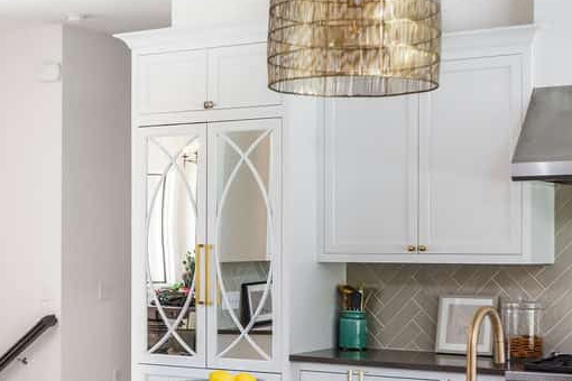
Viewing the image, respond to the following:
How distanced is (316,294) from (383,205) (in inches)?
22.0

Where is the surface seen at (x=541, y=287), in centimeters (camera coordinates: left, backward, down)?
(-116, -505, 45)

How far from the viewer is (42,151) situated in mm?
7041

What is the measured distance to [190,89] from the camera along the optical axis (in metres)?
5.40

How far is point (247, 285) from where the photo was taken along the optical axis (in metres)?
5.21

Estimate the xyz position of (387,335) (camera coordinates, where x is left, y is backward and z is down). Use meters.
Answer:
(-0.51, -5.46, 0.73)

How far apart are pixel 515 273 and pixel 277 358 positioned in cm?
117

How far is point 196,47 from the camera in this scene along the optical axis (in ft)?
17.7

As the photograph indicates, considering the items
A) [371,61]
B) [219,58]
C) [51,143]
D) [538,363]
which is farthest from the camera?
[51,143]

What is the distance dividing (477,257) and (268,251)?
38.0 inches

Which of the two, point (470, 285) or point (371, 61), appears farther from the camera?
point (470, 285)

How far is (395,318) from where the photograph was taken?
17.9 ft

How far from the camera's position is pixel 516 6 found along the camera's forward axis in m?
5.19

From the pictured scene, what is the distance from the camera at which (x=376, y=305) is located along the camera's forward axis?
5516 mm

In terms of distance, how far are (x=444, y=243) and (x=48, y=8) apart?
118 inches

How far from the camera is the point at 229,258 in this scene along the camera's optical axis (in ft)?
17.2

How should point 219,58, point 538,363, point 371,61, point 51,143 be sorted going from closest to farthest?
1. point 371,61
2. point 538,363
3. point 219,58
4. point 51,143

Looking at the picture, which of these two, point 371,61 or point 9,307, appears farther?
point 9,307

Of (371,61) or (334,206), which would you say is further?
(334,206)

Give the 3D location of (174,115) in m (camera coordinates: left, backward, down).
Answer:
(0.56, -5.42, -0.37)

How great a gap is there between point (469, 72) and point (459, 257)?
0.83m

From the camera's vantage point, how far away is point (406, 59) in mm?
2581

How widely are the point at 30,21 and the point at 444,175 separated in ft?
10.6
